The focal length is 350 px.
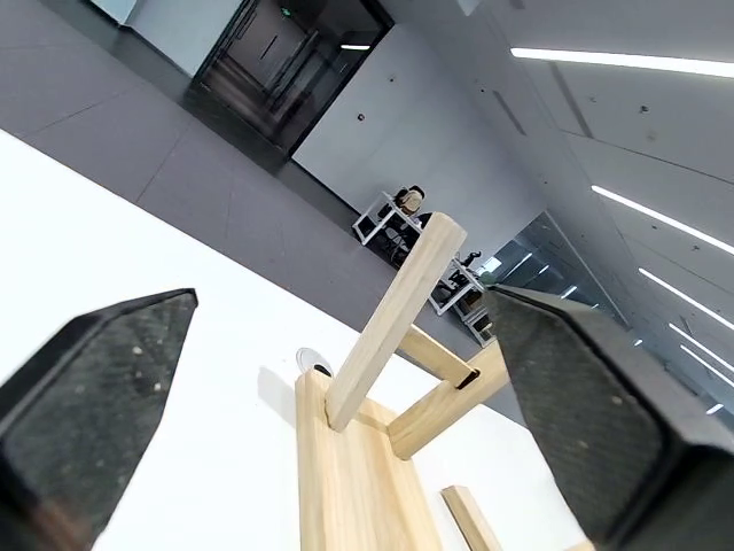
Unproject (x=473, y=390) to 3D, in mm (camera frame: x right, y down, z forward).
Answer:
(115, 106, 358)

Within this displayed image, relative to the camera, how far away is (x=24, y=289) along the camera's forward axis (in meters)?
0.229

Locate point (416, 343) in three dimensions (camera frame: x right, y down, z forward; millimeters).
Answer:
(50, 51, 316)

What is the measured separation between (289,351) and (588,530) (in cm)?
35.1

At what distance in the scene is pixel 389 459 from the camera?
351mm

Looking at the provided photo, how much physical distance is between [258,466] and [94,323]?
23.1cm

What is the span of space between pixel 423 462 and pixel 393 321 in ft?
0.725

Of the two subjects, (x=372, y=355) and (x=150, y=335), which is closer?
(x=150, y=335)

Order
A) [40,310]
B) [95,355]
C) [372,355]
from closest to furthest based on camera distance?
[95,355], [40,310], [372,355]

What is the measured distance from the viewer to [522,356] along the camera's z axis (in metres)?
0.080

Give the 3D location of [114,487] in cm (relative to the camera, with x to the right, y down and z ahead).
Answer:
(-4.8, 3.9, 6.7)

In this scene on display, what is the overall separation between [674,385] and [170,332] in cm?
9.9

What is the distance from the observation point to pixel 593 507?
0.195 feet

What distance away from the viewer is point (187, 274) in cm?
36.4

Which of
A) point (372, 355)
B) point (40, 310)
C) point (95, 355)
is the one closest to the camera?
point (95, 355)

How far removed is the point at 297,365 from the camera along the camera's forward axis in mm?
382

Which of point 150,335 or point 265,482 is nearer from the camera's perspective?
point 150,335

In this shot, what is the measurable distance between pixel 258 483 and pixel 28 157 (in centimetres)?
35.8

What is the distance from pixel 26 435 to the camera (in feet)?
0.159

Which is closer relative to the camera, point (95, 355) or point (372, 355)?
point (95, 355)

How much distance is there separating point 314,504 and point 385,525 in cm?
6.6

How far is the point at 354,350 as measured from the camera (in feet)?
1.068

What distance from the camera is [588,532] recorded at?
61 mm
